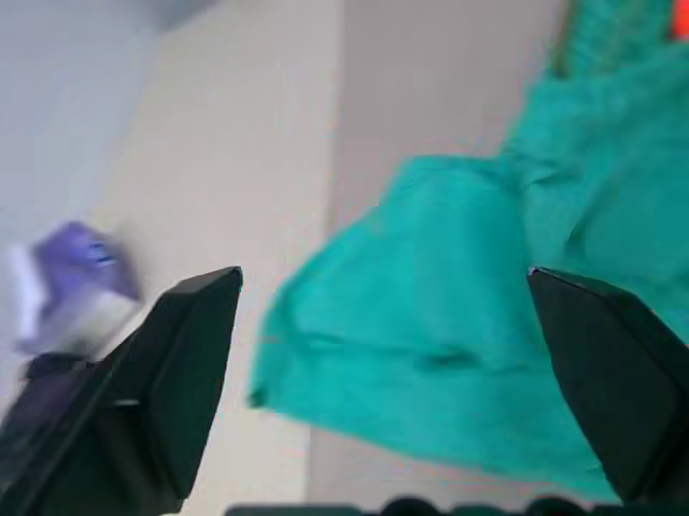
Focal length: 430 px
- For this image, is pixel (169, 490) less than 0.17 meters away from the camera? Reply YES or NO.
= YES
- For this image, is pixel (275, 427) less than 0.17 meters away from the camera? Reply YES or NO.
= NO
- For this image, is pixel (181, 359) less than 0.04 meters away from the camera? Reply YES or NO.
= NO
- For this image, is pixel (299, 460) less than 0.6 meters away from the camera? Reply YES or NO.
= YES
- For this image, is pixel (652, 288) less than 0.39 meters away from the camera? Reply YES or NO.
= YES
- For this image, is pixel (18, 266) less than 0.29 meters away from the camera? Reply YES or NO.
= NO
